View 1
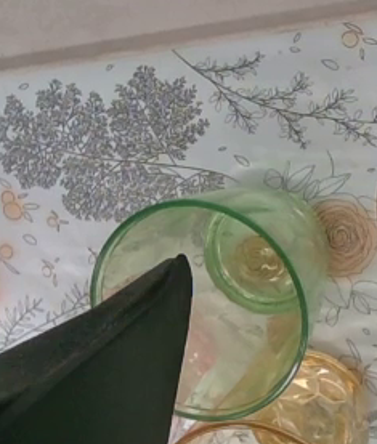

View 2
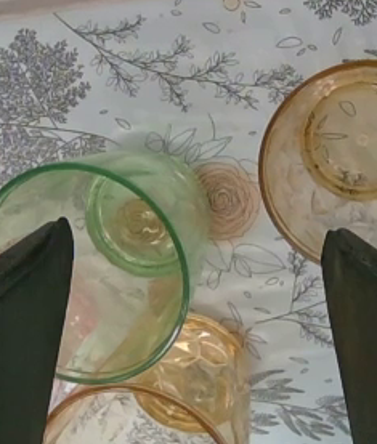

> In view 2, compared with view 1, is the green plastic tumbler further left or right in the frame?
Left
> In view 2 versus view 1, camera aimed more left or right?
Right
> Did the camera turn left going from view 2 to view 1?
Yes
